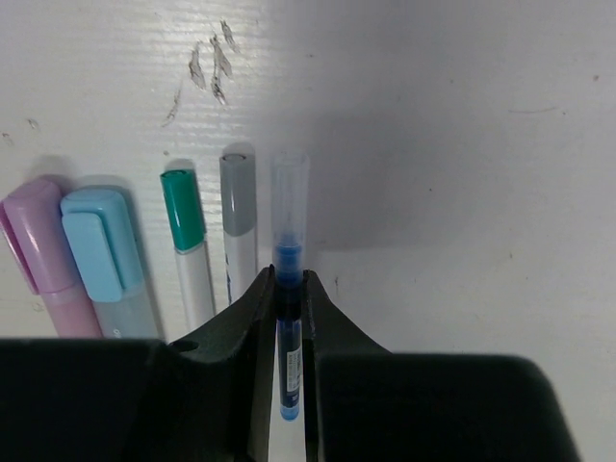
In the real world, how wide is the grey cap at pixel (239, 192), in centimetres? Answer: 1.4 cm
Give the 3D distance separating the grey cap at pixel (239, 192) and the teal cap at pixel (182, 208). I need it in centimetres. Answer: 2.3 cm
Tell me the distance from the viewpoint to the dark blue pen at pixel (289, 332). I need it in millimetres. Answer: 142 mm
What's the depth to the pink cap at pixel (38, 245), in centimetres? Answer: 13.9 cm
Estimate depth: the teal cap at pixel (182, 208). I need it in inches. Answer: 5.8 in
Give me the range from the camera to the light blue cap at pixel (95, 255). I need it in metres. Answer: 0.146 m
